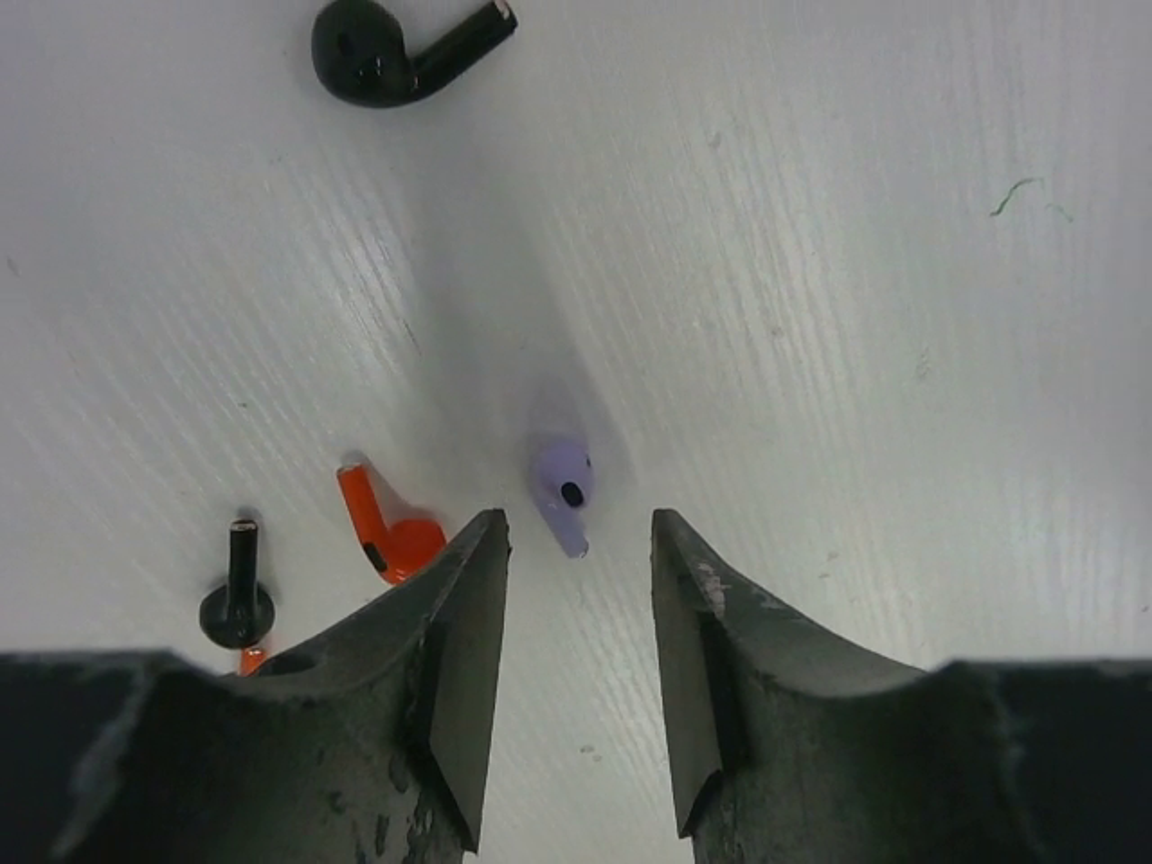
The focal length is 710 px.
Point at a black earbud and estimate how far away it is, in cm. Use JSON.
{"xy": [362, 62], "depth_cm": 11.0}
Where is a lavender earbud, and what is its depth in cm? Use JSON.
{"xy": [562, 467], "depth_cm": 15.6}
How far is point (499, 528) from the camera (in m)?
0.130
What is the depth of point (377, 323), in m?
0.138
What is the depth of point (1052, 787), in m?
0.031
